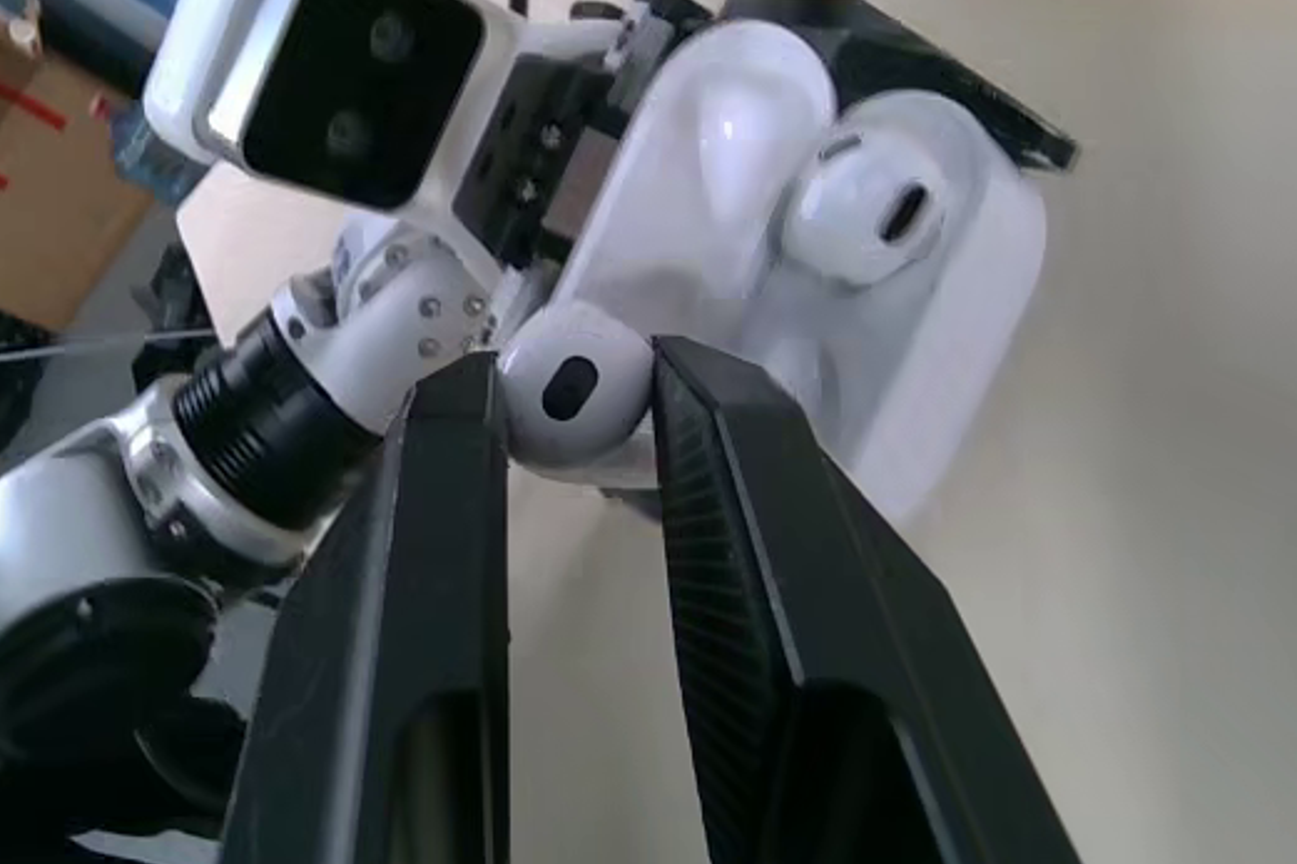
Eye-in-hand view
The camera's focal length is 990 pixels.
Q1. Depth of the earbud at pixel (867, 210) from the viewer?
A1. I'd say 0.116 m.

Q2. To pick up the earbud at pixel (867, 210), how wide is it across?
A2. Close to 0.017 m.

